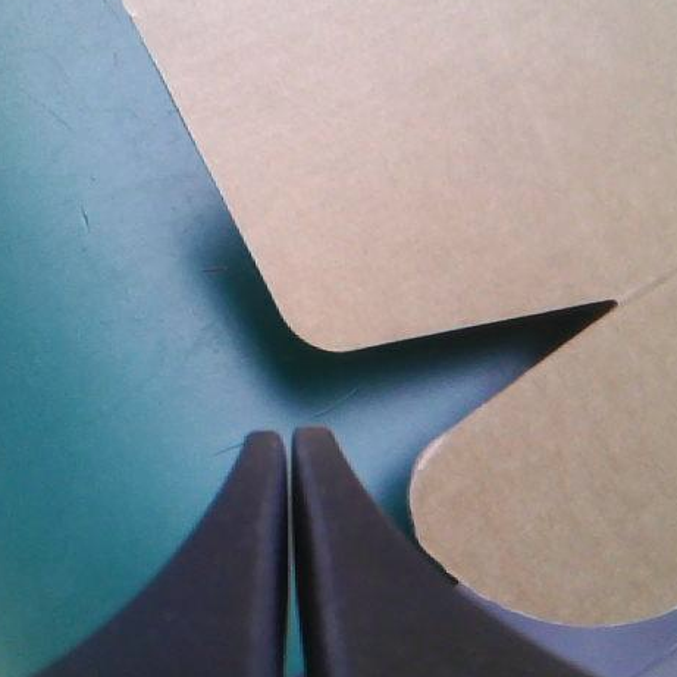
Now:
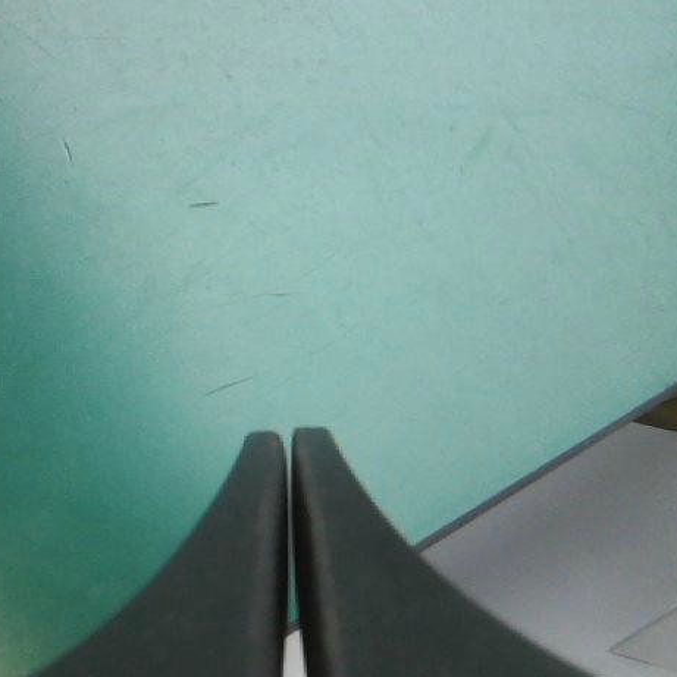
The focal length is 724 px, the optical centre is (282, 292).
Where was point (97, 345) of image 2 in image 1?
[113, 407]
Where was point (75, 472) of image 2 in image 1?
[92, 530]
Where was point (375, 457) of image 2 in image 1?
hidden
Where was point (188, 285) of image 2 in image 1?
[199, 348]
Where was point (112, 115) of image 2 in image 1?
[127, 184]
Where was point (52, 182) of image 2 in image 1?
[70, 250]
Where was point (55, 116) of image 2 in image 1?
[73, 186]
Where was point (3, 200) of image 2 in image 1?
[24, 267]
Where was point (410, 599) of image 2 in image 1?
on the gripper
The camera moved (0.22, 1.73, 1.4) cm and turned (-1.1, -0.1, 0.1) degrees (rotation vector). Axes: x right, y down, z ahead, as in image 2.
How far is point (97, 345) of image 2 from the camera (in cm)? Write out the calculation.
In image 1: (113, 407)
Lens distortion: small
Corrected for the turn = (113, 407) rotated by (1.1, 0.1, -0.1) degrees = (115, 393)
Parallax in y = 393 - 345 = 48 px
Pixels from centre = 393 - 292 = 101 px
Depth = (focal length * move down - pixels from centre * move ahead) / parallax = (724 * 1.73 - 101 * 1.4) / 48 = (1252.52 - 141.4) / 48 = 1111.12 / 48 = 23.1 cm
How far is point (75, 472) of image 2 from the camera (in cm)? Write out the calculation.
In image 1: (92, 530)
Lens distortion: small
Corrected for the turn = (92, 530) rotated by (1.1, 0.1, -0.1) degrees = (95, 515)
Parallax in y = 515 - 472 = 43 px
Pixels from centre = 515 - 292 = 223 px
Depth = (focal length * move down - pixels from centre * move ahead) / parallax = (724 * 1.73 - 223 * 1.4) / 43 = (1252.52 - 312.2) / 43 = 940.32 / 43 = 21.9 cm
